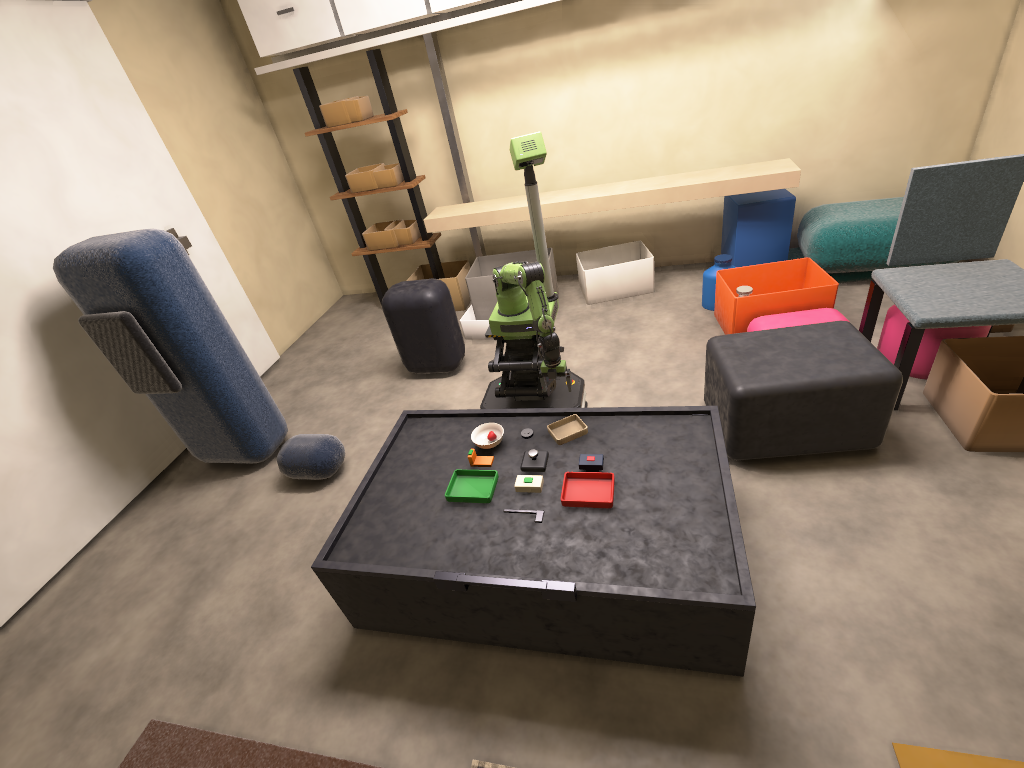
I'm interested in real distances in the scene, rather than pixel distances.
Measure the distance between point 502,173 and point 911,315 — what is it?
9.386ft

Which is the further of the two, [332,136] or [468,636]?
[332,136]

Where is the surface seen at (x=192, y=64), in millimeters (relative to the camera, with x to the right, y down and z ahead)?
(-2163, -2163, 3316)

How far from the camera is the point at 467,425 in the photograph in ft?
7.22

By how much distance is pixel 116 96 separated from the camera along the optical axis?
9.133 ft

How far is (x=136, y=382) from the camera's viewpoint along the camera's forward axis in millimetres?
2427

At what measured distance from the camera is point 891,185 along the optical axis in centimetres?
337.1

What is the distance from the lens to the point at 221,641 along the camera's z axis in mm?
1980

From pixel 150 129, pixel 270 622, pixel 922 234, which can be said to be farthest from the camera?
pixel 150 129

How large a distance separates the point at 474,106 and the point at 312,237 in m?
1.89

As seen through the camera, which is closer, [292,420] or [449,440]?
[449,440]

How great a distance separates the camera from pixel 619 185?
11.173ft

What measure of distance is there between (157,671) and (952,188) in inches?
153.21

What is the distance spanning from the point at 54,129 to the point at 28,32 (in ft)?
1.43

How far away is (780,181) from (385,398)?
9.267ft

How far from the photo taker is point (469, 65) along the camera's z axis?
3462mm

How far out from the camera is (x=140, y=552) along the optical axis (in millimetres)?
2478

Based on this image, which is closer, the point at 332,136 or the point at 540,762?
the point at 540,762

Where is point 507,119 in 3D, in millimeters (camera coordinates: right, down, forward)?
(-33, -1954, 3619)

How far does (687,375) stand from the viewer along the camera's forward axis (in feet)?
9.22

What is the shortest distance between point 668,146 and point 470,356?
2067 mm

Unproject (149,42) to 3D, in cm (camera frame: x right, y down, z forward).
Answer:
(-224.3, -211.3, 303.1)

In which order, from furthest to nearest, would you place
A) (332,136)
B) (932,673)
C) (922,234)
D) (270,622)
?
1. (332,136)
2. (922,234)
3. (270,622)
4. (932,673)
